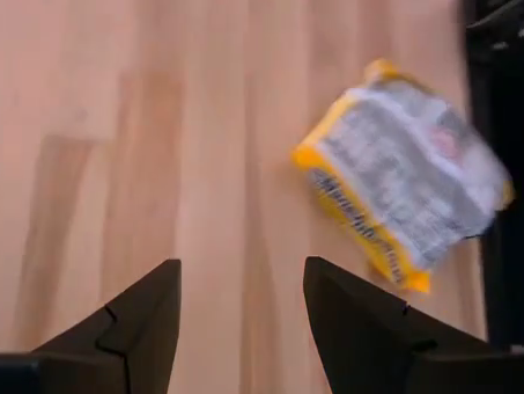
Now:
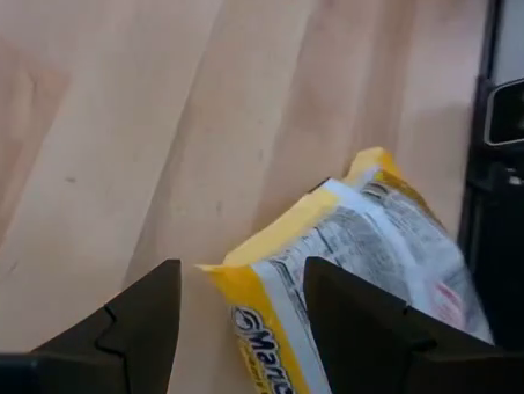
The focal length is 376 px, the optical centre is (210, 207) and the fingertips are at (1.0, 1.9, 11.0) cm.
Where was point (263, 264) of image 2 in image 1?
[320, 143]
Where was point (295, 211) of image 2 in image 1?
[331, 112]
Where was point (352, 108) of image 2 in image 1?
[354, 38]
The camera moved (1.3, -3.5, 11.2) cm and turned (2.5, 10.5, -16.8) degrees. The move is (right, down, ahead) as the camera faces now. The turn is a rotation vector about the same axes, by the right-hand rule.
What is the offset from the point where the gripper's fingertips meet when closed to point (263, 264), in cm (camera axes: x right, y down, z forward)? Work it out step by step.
Match in image 1: (320, 143)
Lens distortion: small
With the camera's turn undone = (320, 143) rotated by (-2.5, -10.5, 16.8) degrees = (260, 185)
Disparity in y = 185 - 264 = -79 px
Pixels from centre = 185 - 207 = -22 px
Depth = (focal length * move down - pixels from centre * move ahead) / disparity = (376 * (-3.5) - (-22) * 11.2) / (-79) = (-1316 - (-246.4)) / (-79) = -1069.6 / (-79) = 13.5 cm
Right of the camera = (x - centre x) * depth / focal length = (263 - 210) * 13.5 / 376 = 1.9 cm
Down from the camera = (y - centre y) * depth / focal length = (264 - 207) * 13.5 / 376 = 2.0 cm
Offset = (right, down, depth) - fingertips = (1.9, 2.0, 13.5) - (1.0, 1.9, 11.0) = (0.9, 0.1, 2.5) cm
Would the fingertips close on that exact spot? no
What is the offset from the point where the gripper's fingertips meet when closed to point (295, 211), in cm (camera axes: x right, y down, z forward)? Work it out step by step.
Match in image 1: (331, 112)
Lens distortion: small
With the camera's turn undone = (331, 112) rotated by (-2.5, -10.5, 16.8) degrees = (277, 160)
Disparity in y = 160 - 211 = -51 px
Pixels from centre = 160 - 207 = -47 px
Depth = (focal length * move down - pixels from centre * move ahead) / disparity = (376 * (-3.5) - (-47) * 11.2) / (-51) = (-1316 - (-526.4)) / (-51) = -789.6 / (-51) = 15.5 cm
Right of the camera = (x - centre x) * depth / focal length = (295 - 210) * 15.5 / 376 = 3.5 cm
Down from the camera = (y - centre y) * depth / focal length = (211 - 207) * 15.5 / 376 = 0.2 cm
Offset = (right, down, depth) - fingertips = (3.5, 0.2, 15.5) - (1.0, 1.9, 11.0) = (2.5, -1.7, 4.5) cm
Would the fingertips close on that exact spot? no
